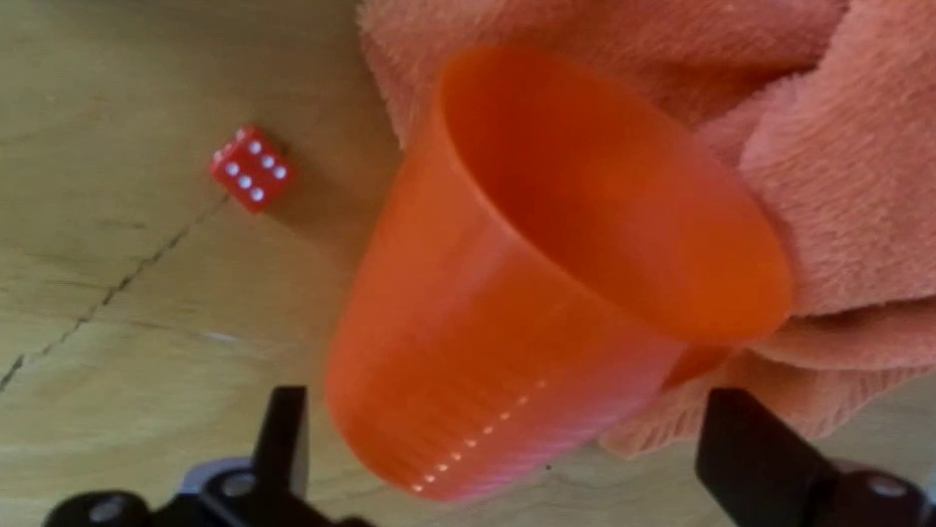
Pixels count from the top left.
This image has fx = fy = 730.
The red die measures 1.7 centimeters across.
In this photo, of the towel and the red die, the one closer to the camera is the towel.
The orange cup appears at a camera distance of 12.3 centimeters.
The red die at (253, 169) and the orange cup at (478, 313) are 7.3 centimeters apart.
